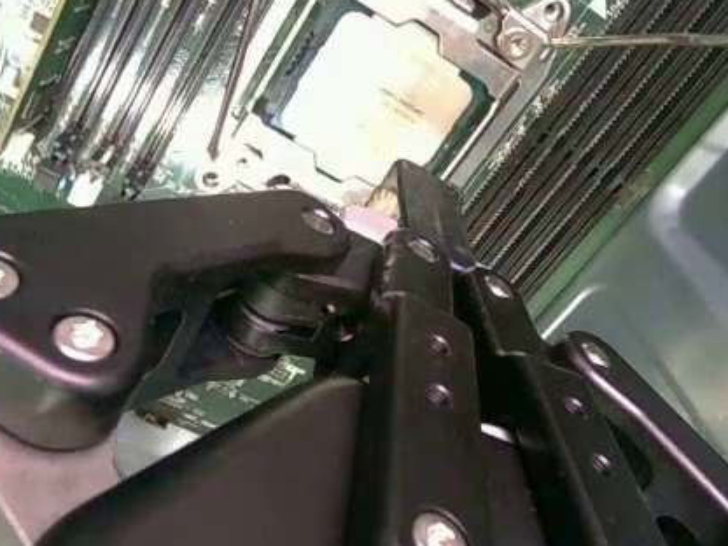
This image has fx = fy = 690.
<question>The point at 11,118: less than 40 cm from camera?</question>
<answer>Yes.</answer>
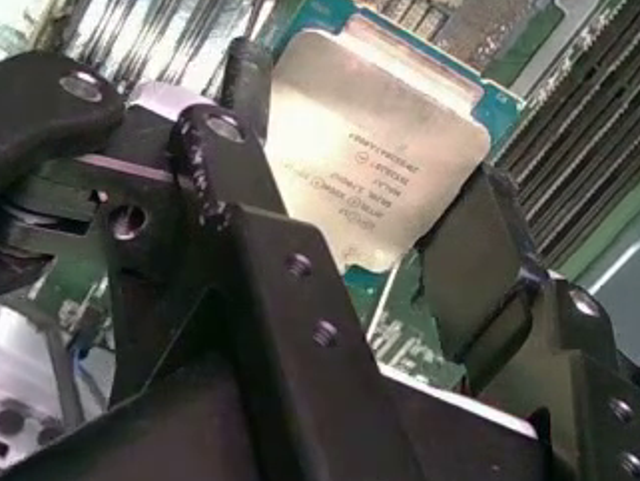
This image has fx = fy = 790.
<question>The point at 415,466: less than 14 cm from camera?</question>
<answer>Yes.</answer>
